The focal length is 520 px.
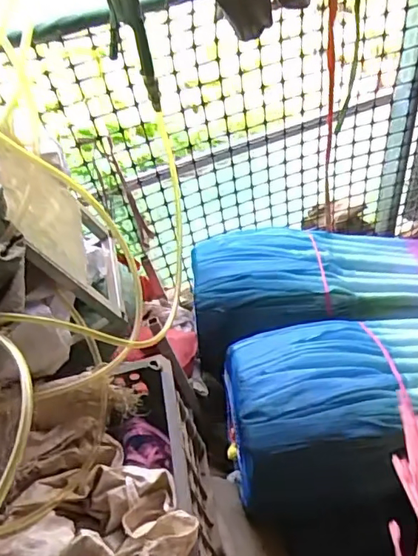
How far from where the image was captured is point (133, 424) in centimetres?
74.8

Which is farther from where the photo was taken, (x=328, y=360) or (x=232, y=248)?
(x=232, y=248)

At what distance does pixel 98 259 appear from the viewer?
871 mm

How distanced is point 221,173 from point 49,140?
34.2 centimetres

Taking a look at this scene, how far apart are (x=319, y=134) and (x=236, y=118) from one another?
0.602ft

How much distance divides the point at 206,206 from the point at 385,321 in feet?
1.41

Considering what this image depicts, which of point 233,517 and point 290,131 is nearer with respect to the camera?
point 233,517

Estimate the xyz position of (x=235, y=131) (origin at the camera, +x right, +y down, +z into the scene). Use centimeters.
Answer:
(5.1, -27.7, 97.3)

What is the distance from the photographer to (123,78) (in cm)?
82.5

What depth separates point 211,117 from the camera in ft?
3.08

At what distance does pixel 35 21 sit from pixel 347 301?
0.72m

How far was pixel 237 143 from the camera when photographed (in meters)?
1.00

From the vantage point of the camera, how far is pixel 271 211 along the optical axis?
1.14 metres

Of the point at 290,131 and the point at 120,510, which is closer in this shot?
the point at 120,510

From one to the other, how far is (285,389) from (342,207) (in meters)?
0.54

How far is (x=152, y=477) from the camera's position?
2.171 ft

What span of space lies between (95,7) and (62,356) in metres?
0.53

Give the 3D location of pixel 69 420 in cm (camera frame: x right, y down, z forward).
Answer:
(-19.8, 20.4, 75.3)

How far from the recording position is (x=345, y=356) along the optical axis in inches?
33.65

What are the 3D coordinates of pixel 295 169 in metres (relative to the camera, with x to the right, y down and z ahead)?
(0.182, -0.227, 1.072)

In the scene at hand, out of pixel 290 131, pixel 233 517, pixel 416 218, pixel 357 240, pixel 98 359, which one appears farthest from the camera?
pixel 416 218

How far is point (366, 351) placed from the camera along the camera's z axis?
2.861 feet

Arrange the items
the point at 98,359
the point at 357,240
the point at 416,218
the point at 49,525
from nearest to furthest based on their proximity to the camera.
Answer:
1. the point at 49,525
2. the point at 98,359
3. the point at 357,240
4. the point at 416,218
